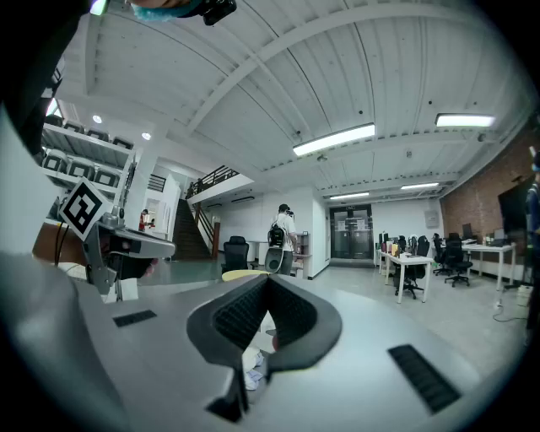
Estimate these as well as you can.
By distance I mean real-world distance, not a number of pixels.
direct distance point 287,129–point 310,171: 1.49 metres.
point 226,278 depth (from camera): 1.12 metres.
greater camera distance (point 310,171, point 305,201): Point 305,201.
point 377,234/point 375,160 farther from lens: Point 377,234.
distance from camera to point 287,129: 1.86 metres.
